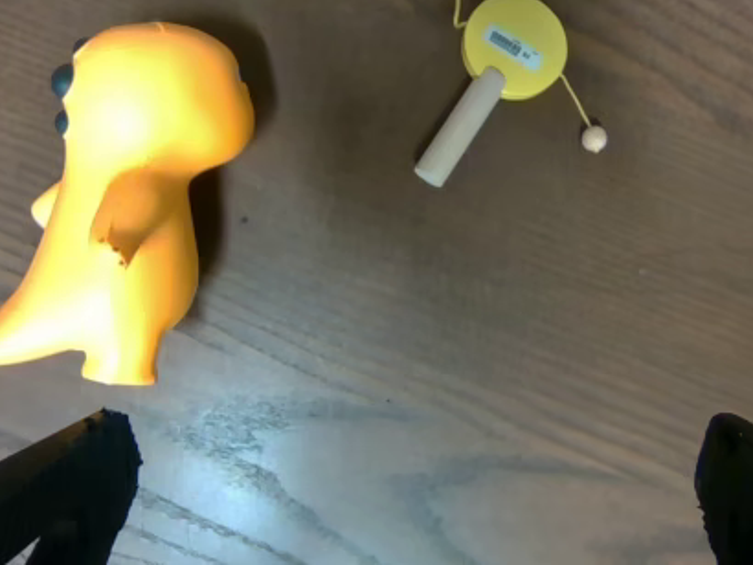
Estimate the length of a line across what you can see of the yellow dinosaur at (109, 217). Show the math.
Actual size ≈ 13.0 cm
Edge pixels: (46, 354), (195, 31)
Apparent size = √((195 - 46)² + (354 - 31)²) = 356 px
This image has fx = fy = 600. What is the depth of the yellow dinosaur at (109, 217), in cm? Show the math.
Distance from the camera = focal length × actual size / apparent size = 600 × 13.0 / 356 = 21.9 cm
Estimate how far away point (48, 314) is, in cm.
21.0
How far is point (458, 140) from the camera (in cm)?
26.9
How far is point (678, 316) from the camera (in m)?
0.293
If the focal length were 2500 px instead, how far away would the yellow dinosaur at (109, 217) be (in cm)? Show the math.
Distance from the camera = focal length × actual size / apparent size = 2500 × 13.0 / 356 = 91.3 cm
